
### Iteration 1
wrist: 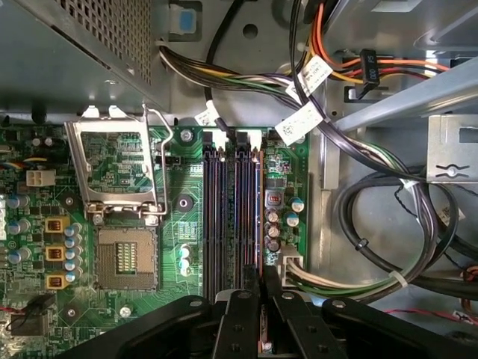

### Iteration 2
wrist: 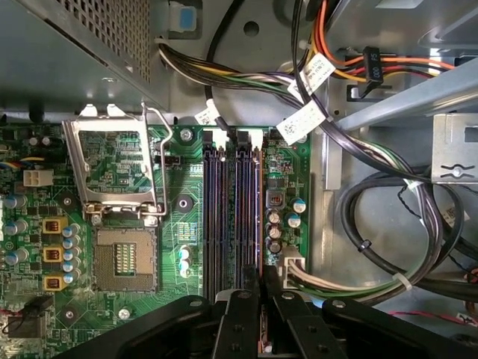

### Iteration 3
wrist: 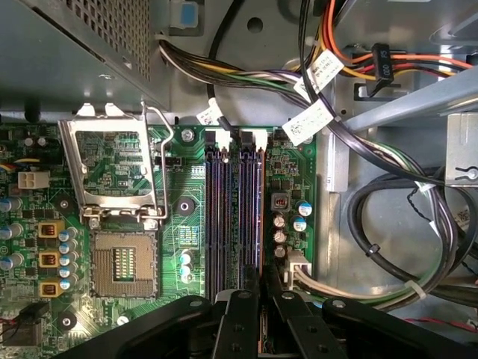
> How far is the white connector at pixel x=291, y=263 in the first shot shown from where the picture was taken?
Roughly 17.0 cm.
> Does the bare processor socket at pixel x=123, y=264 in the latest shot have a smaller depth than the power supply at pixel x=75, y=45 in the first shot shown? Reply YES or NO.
NO.
